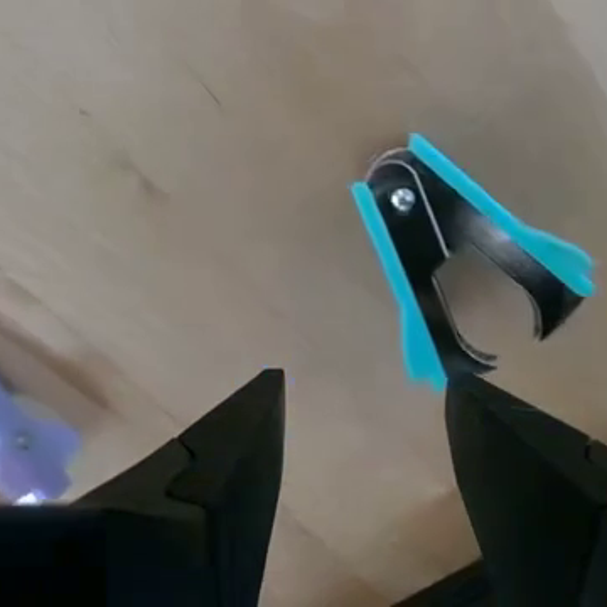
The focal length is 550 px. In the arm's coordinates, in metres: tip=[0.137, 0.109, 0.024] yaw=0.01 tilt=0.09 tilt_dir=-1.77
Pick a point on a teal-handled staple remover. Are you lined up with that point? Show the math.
Teal-handled staple remover: pixel (432, 216)
Spot straight below the gripper: (363, 309)
Error right in the picture ~ 0.014 m
Error up in the picture ~ 0.029 m
Picture right, in the arm's axes = (cos(yaw), sin(yaw)) = (cos(0.01), sin(0.01)) = (1.000, 0.010)
Picture up, in the arm's axes = (-sin(yaw), cos(yaw)) = (-0.010, 1.000)
Move = error right * picture right + error up * picture up = 0.014 * (1.000, 0.010) + 0.029 * (-0.010, 1.000) = (0.014, 0.029) m
New position = tip + move = (0.137, 0.109) + (0.014, 0.029) = (0.151, 0.138) m
Distance to move = sqrt(0.014**2 + 0.029**2) = 0.032 m
Lined up (within 0.02 m)? 0.032 >= 0.02, so no
